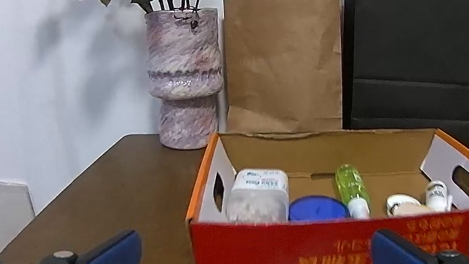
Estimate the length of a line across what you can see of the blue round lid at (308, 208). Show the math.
Physical span ≈ 6.7 cm
Edge pixels: (288, 209), (346, 208)
Apparent span = sqrt((346 - 288)^2 + (209 - 208)^2) = 58 px
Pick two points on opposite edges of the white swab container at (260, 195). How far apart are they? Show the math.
Physical span ≈ 6.7 cm
Edge pixels: (227, 195), (288, 197)
Apparent span = sqrt((288 - 227)^2 + (197 - 195)^2) = 61 px
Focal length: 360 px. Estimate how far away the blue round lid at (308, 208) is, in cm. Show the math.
Depth = focal length * physical span / apparent span = 360 * 6.7 / 58 = 41.6 cm
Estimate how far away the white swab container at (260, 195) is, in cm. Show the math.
Depth = focal length * physical span / apparent span = 360 * 6.7 / 61 = 39.5 cm
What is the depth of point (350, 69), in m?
0.579
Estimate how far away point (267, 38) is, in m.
0.612
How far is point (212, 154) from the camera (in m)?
0.423
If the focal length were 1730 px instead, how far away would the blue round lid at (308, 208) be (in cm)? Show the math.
Depth = focal length * physical span / apparent span = 1730 * 6.7 / 58 = 199.8 cm
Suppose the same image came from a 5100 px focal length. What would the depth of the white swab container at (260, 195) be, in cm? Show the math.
Depth = focal length * physical span / apparent span = 5100 * 6.7 / 61 = 560.2 cm
